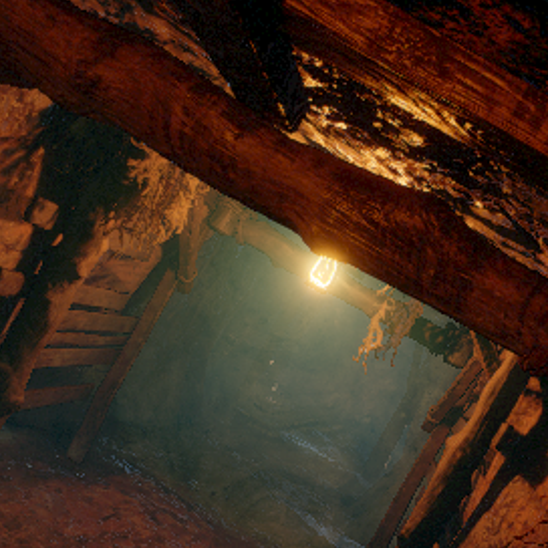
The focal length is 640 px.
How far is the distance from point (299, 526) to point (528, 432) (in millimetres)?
5859

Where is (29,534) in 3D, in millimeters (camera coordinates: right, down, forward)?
(-2393, 2627, 6640)

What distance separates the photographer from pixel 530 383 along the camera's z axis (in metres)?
5.95

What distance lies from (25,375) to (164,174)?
2309mm

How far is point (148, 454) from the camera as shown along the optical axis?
35.0ft

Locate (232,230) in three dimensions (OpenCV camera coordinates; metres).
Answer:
(-0.48, -0.52, 9.06)

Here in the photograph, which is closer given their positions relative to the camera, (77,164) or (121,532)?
(77,164)

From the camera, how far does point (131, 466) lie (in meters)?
9.87

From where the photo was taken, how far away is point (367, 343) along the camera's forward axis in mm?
7581

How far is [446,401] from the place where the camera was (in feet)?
25.5

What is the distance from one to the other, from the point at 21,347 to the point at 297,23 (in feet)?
17.0

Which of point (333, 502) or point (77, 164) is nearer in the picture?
point (77, 164)

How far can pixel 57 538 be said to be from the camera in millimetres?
6918

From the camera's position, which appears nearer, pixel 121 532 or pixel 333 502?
pixel 121 532

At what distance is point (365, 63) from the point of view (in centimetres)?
208

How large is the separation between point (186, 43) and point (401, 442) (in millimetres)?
19700

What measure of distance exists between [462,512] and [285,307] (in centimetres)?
1156

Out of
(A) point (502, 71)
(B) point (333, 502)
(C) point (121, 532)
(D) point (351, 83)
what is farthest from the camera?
(B) point (333, 502)

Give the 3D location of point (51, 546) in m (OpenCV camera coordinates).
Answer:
(-2.20, 2.76, 6.63)

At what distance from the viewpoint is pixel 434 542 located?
552cm

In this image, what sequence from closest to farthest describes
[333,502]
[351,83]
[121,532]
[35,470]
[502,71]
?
[502,71] < [351,83] < [121,532] < [35,470] < [333,502]

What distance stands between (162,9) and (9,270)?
3.34 m

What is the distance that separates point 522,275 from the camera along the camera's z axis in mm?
2407
